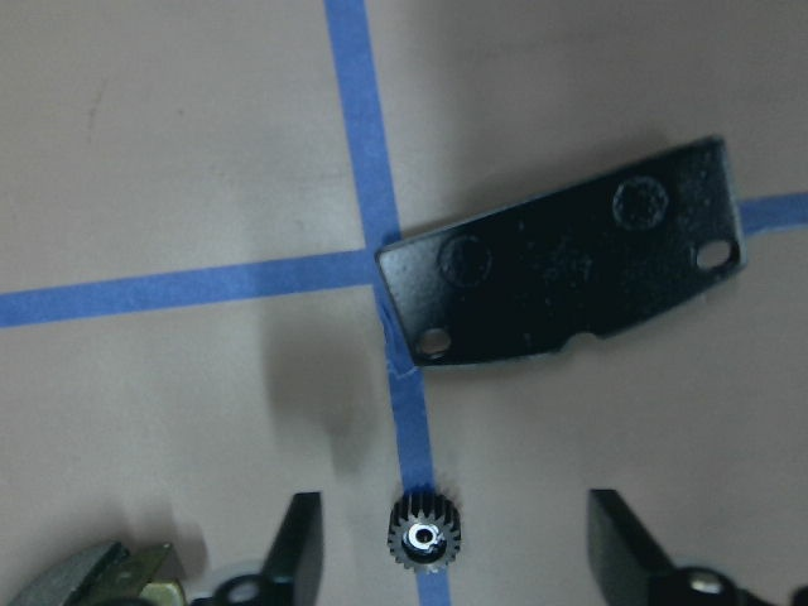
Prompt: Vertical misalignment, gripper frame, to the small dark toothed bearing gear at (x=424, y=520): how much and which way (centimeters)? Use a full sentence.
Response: Relative to where the jaws point in the wrist view, the small dark toothed bearing gear at (x=424, y=520) is 0.6 centimeters down.

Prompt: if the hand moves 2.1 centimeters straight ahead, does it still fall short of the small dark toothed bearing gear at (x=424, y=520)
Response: no

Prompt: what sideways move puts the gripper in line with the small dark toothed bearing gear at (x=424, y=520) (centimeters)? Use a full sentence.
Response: Laterally, the small dark toothed bearing gear at (x=424, y=520) lies away from the gripper tips by 0.7 centimeters to the left.

